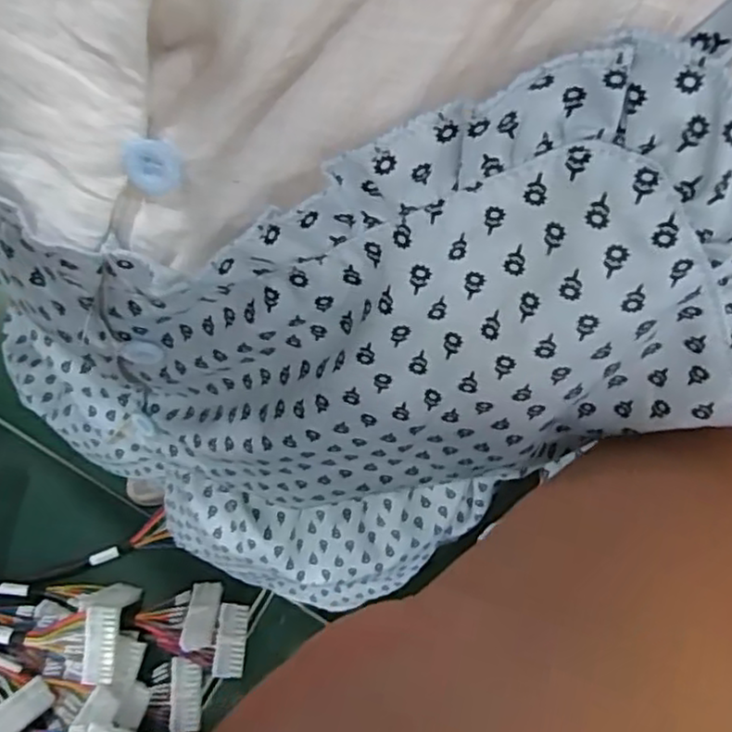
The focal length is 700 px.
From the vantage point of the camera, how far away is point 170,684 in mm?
522

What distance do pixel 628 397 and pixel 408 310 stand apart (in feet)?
0.23

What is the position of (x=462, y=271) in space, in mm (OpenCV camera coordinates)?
(22, -21, 157)

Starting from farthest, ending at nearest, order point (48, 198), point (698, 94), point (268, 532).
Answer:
point (268, 532) → point (48, 198) → point (698, 94)

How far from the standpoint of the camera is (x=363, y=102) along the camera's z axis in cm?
13.7

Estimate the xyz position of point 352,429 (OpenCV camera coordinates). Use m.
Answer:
(-0.004, 0.018, 0.194)

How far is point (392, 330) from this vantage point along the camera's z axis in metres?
0.16

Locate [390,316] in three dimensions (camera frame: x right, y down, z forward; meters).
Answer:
(0.006, -0.011, 0.161)

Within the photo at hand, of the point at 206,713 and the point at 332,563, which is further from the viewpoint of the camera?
the point at 206,713

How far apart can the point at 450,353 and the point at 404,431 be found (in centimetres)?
3.2

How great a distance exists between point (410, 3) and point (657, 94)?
0.05m

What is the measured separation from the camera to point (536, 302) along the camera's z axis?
0.505ft

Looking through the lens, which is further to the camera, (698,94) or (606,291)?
(606,291)

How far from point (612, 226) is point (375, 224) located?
0.05 m

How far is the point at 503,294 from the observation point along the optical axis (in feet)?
0.52

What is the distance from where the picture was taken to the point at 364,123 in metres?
0.14

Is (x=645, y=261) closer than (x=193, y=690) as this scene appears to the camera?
Yes

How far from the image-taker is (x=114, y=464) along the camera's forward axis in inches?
14.54

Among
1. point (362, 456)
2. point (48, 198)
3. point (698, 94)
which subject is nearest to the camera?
point (698, 94)

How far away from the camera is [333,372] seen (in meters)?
0.18

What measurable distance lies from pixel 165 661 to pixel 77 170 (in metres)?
0.46

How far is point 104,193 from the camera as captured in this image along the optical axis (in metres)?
0.16
